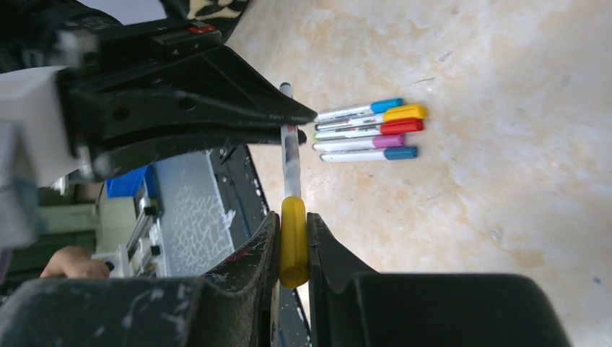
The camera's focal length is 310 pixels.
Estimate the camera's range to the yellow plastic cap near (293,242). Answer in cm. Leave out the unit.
12.1
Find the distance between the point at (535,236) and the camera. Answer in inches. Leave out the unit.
8.7
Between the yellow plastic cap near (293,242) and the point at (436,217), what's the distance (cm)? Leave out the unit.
19.8
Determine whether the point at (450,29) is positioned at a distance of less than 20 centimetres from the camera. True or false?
False.
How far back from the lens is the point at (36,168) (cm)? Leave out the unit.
14.1
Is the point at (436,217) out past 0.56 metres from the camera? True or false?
False.
